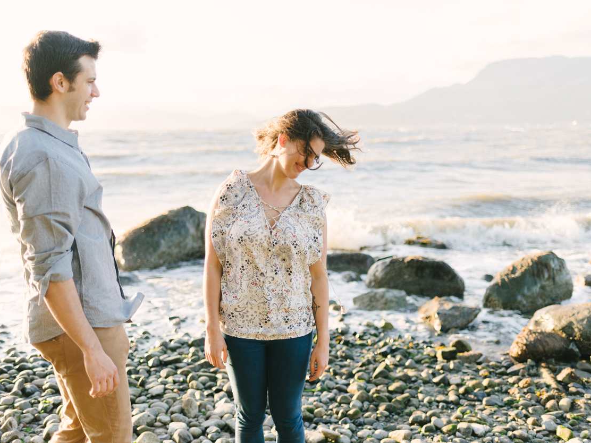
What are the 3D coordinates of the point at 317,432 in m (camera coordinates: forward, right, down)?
(3.75, 0.17, 1.66)

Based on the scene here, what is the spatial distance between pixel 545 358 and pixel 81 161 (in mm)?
5068

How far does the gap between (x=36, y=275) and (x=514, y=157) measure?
3115 cm

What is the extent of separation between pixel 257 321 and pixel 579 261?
9.05 metres

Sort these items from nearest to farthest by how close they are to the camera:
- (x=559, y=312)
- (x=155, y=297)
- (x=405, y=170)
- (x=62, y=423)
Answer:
(x=62, y=423), (x=559, y=312), (x=155, y=297), (x=405, y=170)

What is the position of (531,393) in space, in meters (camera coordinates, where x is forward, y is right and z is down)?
(4.50, 2.24, 1.63)

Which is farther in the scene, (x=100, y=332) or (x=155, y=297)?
(x=155, y=297)

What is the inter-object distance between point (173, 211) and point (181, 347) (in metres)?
4.30

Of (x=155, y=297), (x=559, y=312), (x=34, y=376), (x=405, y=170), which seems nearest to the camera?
(x=34, y=376)

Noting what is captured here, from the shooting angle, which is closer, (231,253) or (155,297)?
(231,253)

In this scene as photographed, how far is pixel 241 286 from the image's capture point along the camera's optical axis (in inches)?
99.6

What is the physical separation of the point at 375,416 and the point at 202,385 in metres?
1.63

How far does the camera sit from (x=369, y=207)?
15.3m

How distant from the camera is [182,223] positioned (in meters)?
9.21

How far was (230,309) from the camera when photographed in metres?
2.57

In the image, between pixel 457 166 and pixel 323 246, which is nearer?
pixel 323 246

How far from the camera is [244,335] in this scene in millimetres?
2535

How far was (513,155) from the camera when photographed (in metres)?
29.9

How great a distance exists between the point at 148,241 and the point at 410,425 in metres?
6.20

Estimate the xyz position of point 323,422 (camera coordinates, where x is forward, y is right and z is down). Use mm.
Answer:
(4029, 236, 1696)

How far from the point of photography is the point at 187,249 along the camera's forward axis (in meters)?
9.13

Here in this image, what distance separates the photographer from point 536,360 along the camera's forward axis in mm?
5140

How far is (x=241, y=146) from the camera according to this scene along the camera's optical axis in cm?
3359
